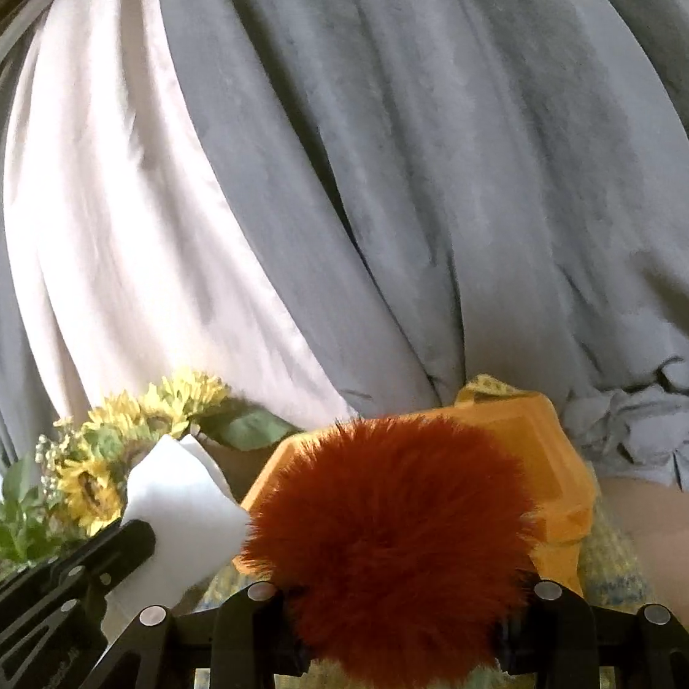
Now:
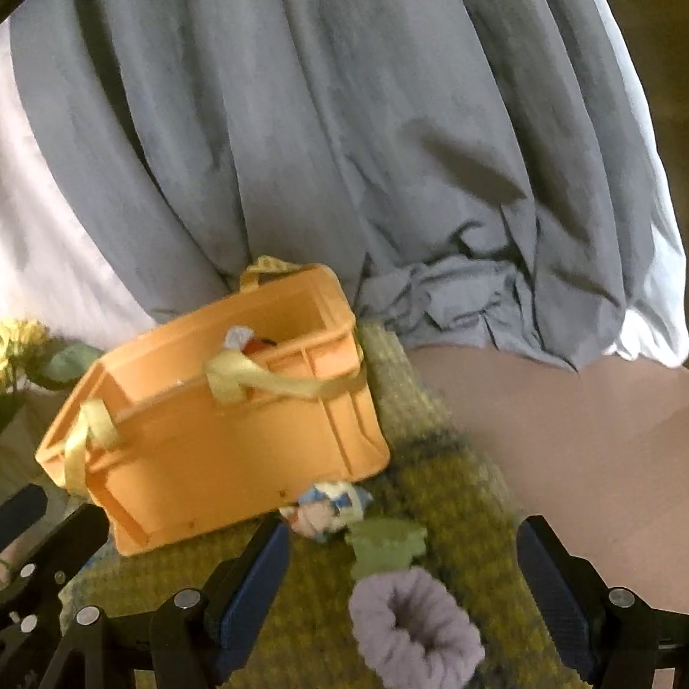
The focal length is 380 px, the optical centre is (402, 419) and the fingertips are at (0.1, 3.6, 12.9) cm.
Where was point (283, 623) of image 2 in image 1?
out of view
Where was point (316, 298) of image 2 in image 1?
[536, 429]
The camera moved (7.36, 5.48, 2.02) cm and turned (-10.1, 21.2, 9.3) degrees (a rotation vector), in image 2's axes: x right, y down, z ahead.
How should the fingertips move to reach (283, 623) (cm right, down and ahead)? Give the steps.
In image 1: out of view, so can't triangulate
Estimated depth ≈ 23.0 cm
Right of the camera ≈ -8.4 cm
Down from the camera ≈ 14.4 cm
Offset = (right, down, depth) − fingertips = (-8.4, 14.4, 23.0) − (0.1, 3.6, 12.9) = (-8.5, 10.8, 10.1) cm
If I closed now, would that point be between the fingertips? no
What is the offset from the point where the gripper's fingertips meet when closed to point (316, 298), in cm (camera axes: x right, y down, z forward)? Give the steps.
In image 1: (536, 429)
Lens distortion: too large to triangulate
Estimated depth ≈ 32.9 cm
Right of the camera ≈ -7.9 cm
Down from the camera ≈ -11.1 cm
Offset = (right, down, depth) − fingertips = (-7.9, -11.1, 32.9) − (0.1, 3.6, 12.9) = (-8.0, -14.7, 20.0) cm
If I closed now, would that point be between the fingertips? no
